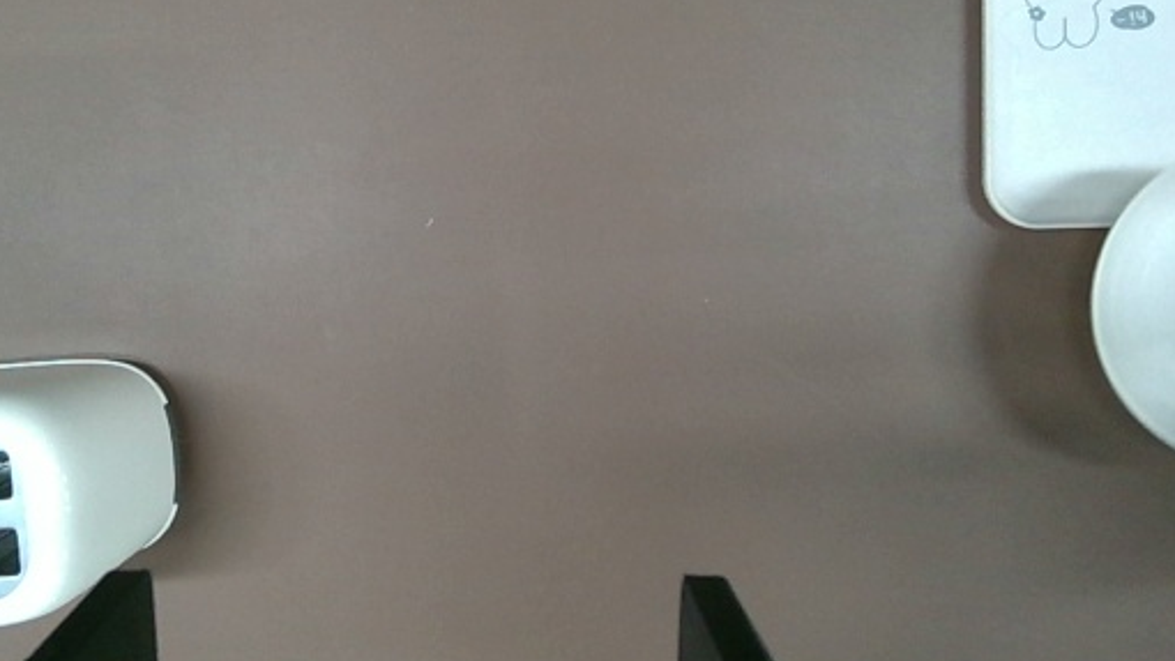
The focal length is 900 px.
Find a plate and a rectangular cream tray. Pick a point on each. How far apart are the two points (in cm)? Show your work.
Plate: pixel (1157, 316), depth ≈ 59.8 cm
Rectangular cream tray: pixel (1088, 74), depth ≈ 59.5 cm
Offset across the image ≈ 17.0 cm
Depth offset = 59.8 - 59.5 = 0.3 cm
Distance = √(offset across the image² + depth offset²) = √(17.0² + 0.3²) = 17.0 cm
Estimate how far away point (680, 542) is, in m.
0.617
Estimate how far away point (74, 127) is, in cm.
62.3
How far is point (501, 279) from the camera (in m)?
0.616
